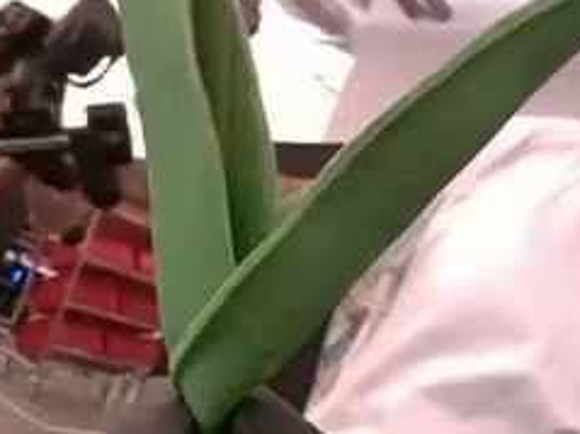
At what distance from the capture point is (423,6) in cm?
380.2

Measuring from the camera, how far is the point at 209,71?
107mm

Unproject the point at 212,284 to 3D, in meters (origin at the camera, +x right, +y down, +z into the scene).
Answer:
(-0.010, 0.009, 0.099)

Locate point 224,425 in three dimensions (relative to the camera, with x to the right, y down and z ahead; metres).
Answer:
(-0.008, 0.024, 0.089)

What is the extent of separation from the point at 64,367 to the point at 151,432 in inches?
226.89

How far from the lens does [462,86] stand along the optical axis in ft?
0.323

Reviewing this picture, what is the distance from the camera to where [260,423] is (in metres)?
0.088

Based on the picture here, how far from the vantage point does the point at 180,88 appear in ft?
0.334

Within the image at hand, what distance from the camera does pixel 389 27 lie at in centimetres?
396.4

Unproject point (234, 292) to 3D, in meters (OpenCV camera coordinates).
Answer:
(-0.007, 0.009, 0.094)

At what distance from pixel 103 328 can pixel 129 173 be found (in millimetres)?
5111

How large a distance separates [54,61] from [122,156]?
0.481 feet

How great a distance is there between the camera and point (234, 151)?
0.353ft

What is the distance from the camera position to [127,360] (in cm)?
579.0

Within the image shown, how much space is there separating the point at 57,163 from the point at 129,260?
4.999 m

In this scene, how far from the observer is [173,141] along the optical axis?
4.01 inches
